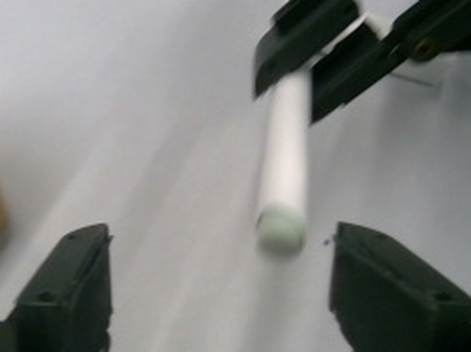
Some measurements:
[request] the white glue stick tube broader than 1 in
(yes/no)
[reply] No.
